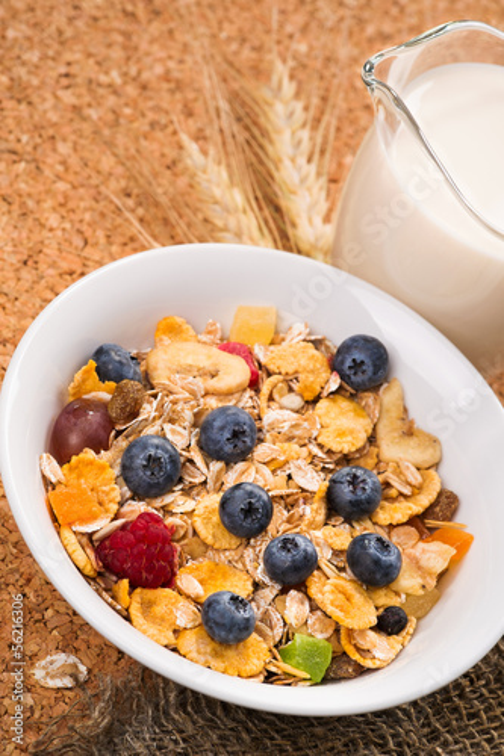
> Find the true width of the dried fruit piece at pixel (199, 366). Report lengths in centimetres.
1.2 centimeters or so.
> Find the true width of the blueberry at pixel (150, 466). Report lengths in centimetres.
1.5 centimeters or so.
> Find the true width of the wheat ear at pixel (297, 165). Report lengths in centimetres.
1.2 centimeters or so.
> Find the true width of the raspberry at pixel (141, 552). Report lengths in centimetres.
1.7 centimeters or so.
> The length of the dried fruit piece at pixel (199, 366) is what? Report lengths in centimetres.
I'd say 2.6 centimeters.
